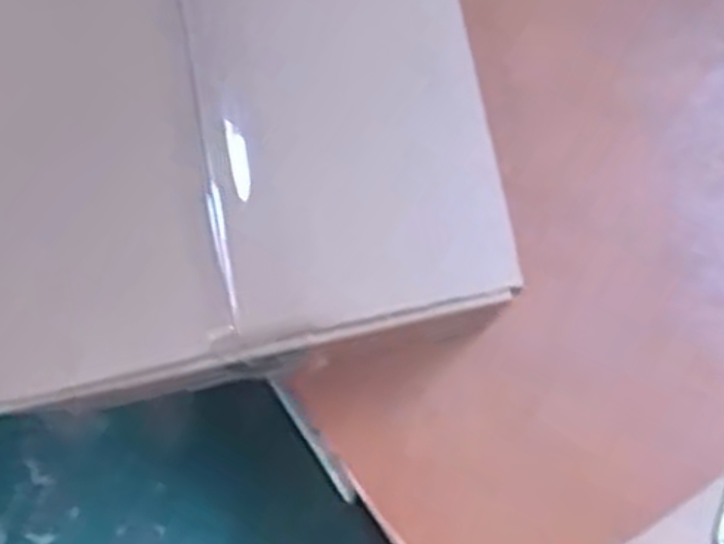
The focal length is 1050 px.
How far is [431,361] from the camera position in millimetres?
669

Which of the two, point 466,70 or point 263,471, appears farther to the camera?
point 263,471

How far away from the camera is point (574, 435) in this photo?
0.659 meters

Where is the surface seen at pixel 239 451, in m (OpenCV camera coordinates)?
(-0.101, 0.149, 0.920)

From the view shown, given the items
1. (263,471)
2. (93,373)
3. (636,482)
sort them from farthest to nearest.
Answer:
(263,471)
(636,482)
(93,373)

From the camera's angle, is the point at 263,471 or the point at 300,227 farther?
the point at 263,471

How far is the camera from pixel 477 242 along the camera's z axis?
0.515 meters

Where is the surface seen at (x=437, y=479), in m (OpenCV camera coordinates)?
(0.048, 0.126, 0.660)

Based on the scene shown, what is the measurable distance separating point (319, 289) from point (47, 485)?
20.91 inches

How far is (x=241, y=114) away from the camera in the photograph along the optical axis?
0.529m

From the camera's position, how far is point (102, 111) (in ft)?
1.742

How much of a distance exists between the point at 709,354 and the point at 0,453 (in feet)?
2.023

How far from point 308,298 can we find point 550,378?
21.8 centimetres

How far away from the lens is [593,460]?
0.656 m

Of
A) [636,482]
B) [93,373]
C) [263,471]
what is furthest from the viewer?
[263,471]

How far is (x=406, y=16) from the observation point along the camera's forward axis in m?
0.535

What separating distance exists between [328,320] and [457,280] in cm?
6.5

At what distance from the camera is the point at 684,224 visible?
65.8cm

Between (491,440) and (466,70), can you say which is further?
(491,440)

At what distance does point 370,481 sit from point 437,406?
0.060 m

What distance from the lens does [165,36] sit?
1.733ft

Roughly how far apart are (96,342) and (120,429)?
45.7cm

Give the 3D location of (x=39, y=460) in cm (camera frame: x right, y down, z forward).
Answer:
(-27.3, 15.8, 95.2)
